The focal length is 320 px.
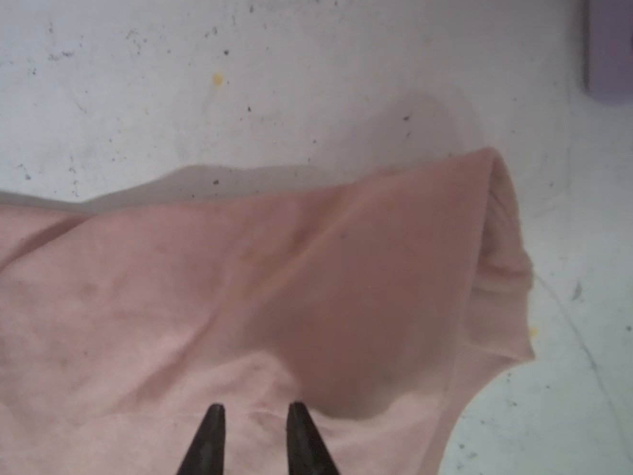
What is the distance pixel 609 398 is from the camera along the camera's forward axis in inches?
6.25

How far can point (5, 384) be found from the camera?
10.9 cm

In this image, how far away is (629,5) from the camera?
0.369ft

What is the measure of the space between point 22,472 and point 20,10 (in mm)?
181

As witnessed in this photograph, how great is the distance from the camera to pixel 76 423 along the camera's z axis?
118mm

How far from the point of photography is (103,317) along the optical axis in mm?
114

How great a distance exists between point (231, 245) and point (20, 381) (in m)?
0.101

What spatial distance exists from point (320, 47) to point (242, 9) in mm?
31

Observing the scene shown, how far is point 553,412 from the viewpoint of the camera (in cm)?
15.8

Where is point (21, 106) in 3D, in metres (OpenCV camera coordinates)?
(-0.118, -0.050, 0.109)

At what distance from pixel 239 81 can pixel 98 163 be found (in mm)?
65

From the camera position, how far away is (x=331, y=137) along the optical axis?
126 millimetres

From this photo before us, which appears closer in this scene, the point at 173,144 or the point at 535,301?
the point at 173,144

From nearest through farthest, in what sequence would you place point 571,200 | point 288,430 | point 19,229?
1. point 288,430
2. point 19,229
3. point 571,200

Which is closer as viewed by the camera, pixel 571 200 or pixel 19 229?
pixel 19 229

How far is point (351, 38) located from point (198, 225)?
8.5 cm

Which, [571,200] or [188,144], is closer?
[188,144]

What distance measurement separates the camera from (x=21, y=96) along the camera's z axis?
108 millimetres

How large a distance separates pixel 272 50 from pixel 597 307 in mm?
157

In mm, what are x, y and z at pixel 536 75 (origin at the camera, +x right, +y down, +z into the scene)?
(75, -53, 130)

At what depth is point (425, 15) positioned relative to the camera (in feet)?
0.400

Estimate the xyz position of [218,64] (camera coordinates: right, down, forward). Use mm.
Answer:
(-38, -61, 116)

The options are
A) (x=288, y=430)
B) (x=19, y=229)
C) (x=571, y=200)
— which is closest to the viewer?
(x=288, y=430)
